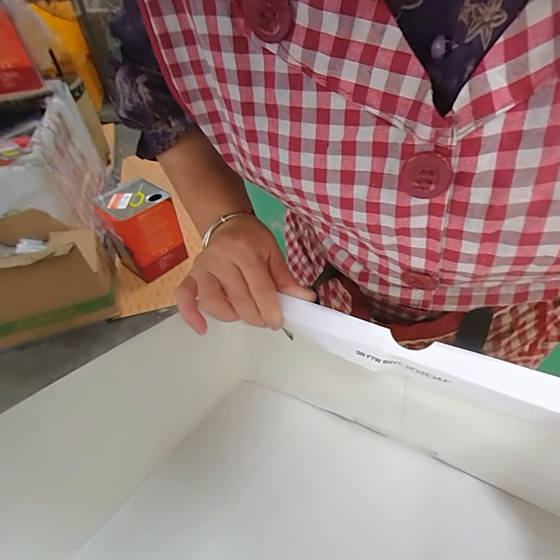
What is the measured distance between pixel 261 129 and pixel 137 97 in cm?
16.3

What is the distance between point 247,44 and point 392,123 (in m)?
0.093

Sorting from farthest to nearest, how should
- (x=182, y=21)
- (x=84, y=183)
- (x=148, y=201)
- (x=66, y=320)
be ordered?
(x=84, y=183) → (x=148, y=201) → (x=66, y=320) → (x=182, y=21)

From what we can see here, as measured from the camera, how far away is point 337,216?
0.213 metres

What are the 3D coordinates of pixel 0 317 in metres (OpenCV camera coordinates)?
(-0.927, 0.124, 1.122)

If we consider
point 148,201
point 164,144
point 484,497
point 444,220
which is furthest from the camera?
point 148,201

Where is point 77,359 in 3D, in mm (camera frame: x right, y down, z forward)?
(-774, 304, 1290)

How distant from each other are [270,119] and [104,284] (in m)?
1.142

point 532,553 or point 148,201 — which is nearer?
point 532,553

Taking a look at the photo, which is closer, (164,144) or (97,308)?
(164,144)

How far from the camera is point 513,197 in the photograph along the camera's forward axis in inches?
6.10

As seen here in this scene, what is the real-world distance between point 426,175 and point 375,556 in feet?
0.870

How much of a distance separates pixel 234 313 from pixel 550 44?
0.234 meters

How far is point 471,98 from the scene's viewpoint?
14.3 centimetres

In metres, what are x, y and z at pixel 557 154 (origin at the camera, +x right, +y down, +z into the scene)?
(0.115, -0.052, 0.140)

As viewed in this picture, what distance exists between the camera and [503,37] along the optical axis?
0.138 metres

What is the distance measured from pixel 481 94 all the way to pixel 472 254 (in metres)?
0.081

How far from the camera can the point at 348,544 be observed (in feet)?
0.825

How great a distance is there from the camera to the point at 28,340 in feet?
3.998

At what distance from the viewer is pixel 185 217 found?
1688 mm

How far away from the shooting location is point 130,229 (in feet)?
4.228

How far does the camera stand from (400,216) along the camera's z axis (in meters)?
0.188

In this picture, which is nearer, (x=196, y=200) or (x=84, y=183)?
(x=196, y=200)
